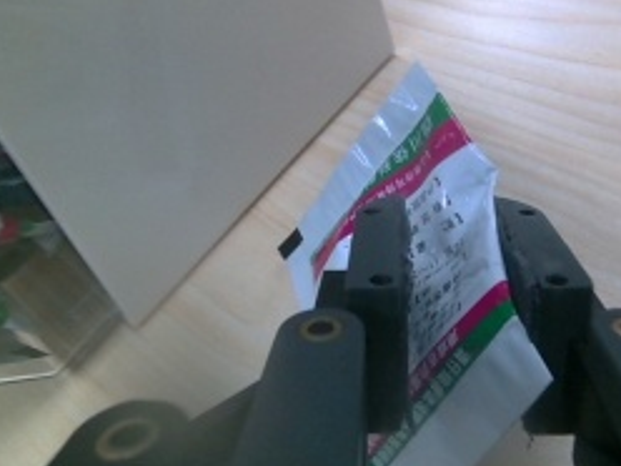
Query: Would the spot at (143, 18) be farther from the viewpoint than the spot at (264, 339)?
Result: No
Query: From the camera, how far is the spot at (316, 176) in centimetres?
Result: 17.3 cm
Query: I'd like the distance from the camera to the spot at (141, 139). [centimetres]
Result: 14.0 cm
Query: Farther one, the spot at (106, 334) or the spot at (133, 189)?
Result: The spot at (106, 334)
